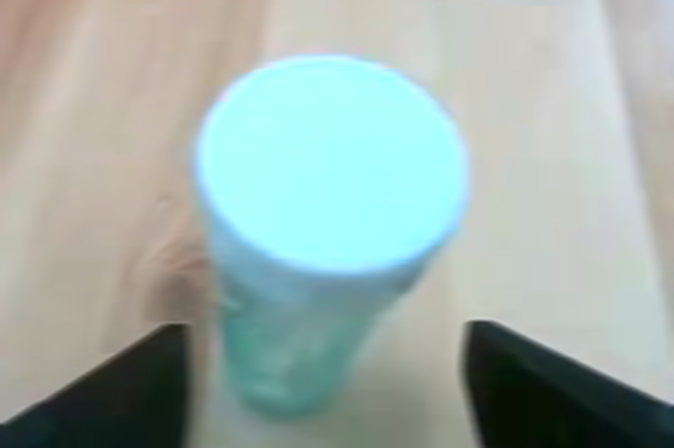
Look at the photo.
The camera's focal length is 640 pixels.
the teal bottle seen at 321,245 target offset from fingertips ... Left 0.6 cm, up 3.6 cm and back 4.5 cm
